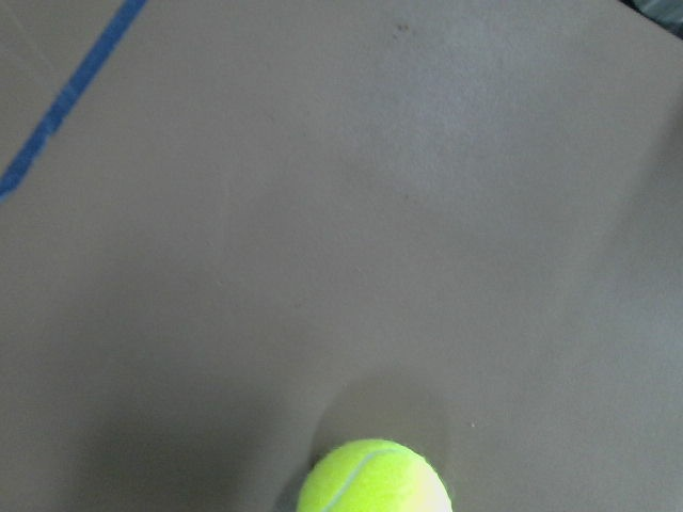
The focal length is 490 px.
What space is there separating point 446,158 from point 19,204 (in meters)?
0.211

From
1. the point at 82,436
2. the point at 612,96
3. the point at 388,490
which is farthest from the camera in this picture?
the point at 612,96

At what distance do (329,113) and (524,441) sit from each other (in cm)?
19.3

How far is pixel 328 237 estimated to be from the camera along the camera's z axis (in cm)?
24.7

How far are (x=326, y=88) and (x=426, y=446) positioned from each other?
7.36 inches

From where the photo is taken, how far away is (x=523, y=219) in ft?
0.838

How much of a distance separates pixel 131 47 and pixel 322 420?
207mm

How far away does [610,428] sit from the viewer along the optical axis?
25.4 centimetres

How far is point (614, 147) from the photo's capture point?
261mm

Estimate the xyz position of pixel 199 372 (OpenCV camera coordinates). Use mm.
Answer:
(-70, 57, 239)

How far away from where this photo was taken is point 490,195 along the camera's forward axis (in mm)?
254

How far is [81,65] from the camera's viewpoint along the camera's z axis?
0.791 ft

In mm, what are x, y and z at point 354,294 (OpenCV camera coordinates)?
(6, 20, 247)

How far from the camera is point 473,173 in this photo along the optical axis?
0.254m

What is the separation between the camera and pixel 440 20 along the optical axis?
256 millimetres

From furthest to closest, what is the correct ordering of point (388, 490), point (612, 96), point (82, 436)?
point (612, 96) → point (82, 436) → point (388, 490)

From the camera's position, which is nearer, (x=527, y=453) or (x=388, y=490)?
(x=388, y=490)

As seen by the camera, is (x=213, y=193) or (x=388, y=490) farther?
(x=213, y=193)

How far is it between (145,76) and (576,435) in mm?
283

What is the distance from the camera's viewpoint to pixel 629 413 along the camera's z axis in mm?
255

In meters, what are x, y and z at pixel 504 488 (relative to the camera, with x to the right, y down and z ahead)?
(0.081, 0.117, 0.247)

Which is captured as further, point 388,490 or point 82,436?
point 82,436

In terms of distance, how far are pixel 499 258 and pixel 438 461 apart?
0.349 ft
